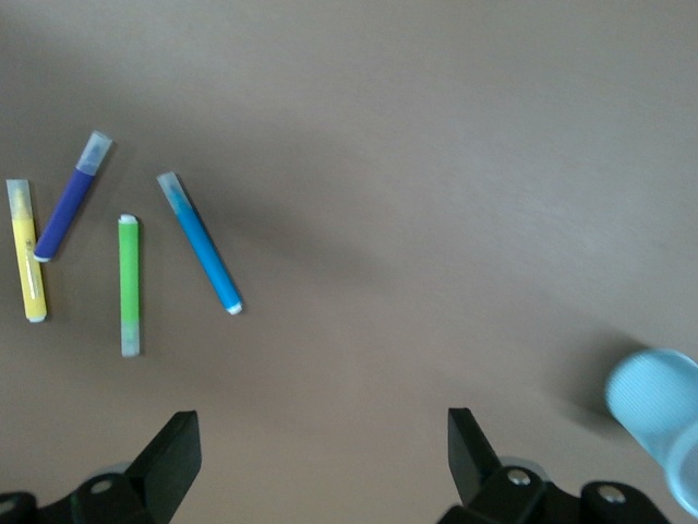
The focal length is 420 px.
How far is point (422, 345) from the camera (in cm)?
37.5
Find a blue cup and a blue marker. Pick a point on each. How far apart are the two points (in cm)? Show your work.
Blue cup: pixel (659, 419), depth ≈ 30.4 cm
Blue marker: pixel (200, 241), depth ≈ 36.1 cm
Gap in the image plane ≈ 37.8 cm
Depth gap = 36.1 − 30.4 = 5.7 cm
Distance = √(gap in the image plane² + depth gap²) = √(37.8² + 5.7²) = 38.2 cm
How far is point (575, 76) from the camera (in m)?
0.31
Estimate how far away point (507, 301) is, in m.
0.36
